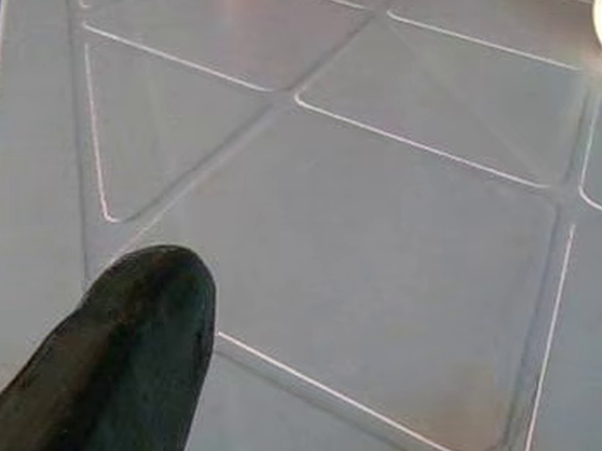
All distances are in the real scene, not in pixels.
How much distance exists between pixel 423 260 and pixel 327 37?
0.512 ft

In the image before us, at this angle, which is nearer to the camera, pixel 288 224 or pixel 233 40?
pixel 288 224

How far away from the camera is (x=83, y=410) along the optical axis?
0.217 ft

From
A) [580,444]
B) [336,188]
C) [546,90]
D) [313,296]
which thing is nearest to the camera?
[580,444]

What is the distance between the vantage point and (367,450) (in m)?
0.136

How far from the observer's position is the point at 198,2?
0.336m

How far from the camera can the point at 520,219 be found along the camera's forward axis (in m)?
0.205

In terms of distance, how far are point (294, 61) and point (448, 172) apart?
94 millimetres

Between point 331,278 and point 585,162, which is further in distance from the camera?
point 585,162

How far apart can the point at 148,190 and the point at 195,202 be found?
0.014 meters

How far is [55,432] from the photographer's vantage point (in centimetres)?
6.4

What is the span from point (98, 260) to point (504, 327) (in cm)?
10.1

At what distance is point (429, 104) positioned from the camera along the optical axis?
263mm

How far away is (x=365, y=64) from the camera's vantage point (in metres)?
0.289

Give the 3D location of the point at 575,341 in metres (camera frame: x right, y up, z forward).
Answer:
(0.067, -0.028, 0.163)

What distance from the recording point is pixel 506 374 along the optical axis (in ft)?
0.505

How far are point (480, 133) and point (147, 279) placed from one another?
18.5 centimetres

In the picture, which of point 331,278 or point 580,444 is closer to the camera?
point 580,444

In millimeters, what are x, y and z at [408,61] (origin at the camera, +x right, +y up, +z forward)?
(46, 69, 296)

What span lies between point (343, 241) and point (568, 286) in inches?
2.43

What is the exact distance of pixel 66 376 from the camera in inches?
2.77

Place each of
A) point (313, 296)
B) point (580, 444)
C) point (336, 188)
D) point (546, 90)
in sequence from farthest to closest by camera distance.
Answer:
1. point (546, 90)
2. point (336, 188)
3. point (313, 296)
4. point (580, 444)

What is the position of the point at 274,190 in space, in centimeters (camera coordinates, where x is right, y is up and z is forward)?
(-0.7, 1.0, 21.0)
